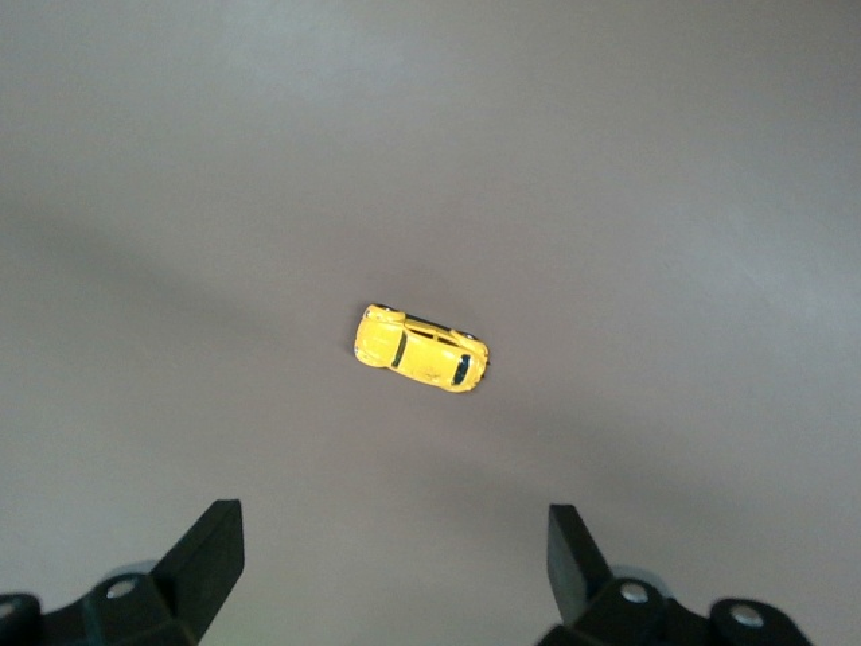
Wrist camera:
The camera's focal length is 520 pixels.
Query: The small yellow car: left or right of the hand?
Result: right
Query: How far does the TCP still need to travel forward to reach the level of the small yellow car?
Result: approximately 0.230 m
